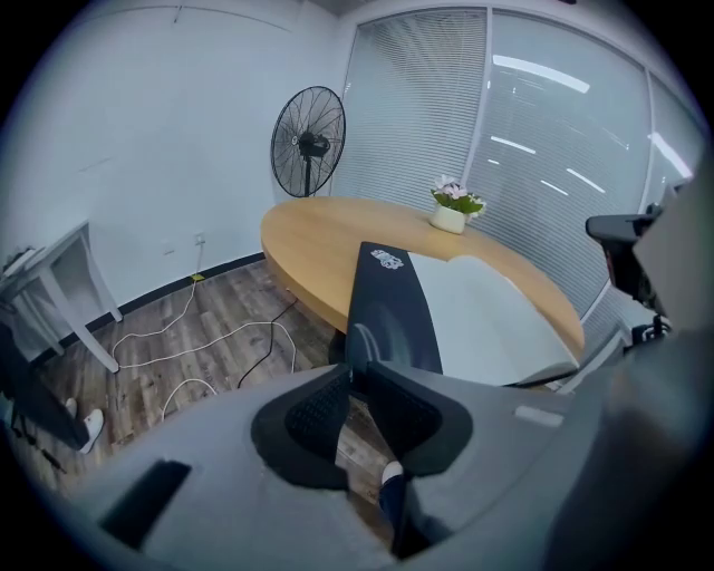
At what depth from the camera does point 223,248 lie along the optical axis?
1.190 m

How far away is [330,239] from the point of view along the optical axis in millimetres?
281

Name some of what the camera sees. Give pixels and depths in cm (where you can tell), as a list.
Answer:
- white desk (44, 279)
- pedestal fan (308, 138): 91.3 cm
- cover (384, 312)

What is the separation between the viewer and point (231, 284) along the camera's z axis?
3.987 ft

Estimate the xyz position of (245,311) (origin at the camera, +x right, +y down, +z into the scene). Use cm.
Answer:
(-78.0, 21.0, 103.9)

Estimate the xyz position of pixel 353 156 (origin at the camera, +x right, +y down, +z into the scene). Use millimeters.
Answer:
(-40, -1012, 1176)

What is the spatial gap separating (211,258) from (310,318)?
1.018 m

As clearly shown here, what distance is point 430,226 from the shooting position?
0.533 metres

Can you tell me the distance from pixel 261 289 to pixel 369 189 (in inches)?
46.04

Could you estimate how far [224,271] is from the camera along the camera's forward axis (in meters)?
1.301

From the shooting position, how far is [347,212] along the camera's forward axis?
0.482 m

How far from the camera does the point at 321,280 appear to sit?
176 mm

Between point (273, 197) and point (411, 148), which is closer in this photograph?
point (411, 148)

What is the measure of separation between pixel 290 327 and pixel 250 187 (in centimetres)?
113.2

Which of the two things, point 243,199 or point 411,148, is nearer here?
point 411,148

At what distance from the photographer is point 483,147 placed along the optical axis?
26.15 inches

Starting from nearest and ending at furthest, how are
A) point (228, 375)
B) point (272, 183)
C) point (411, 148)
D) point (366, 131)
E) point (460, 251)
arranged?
point (460, 251), point (228, 375), point (411, 148), point (366, 131), point (272, 183)

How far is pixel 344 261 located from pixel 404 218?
44.1cm
